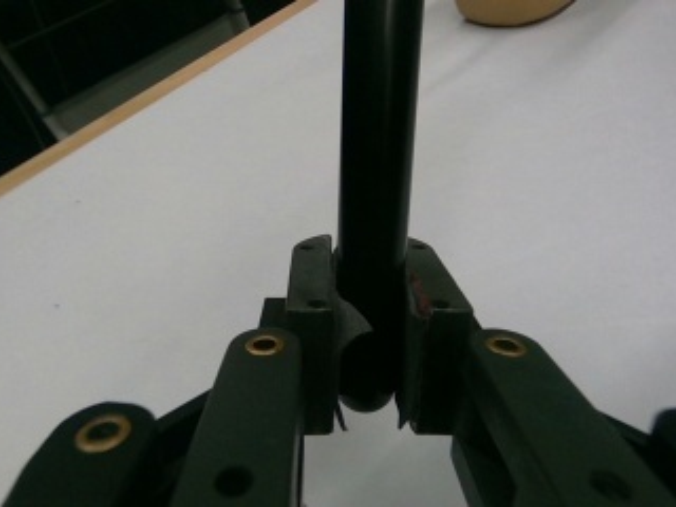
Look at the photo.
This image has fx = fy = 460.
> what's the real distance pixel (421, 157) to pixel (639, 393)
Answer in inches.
5.0 in
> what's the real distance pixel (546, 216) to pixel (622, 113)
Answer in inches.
2.8 in
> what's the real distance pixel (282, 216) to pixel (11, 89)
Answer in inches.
59.2 in
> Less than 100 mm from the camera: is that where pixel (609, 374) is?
no
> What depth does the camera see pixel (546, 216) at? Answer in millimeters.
169 mm
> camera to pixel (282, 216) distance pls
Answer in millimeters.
207 mm
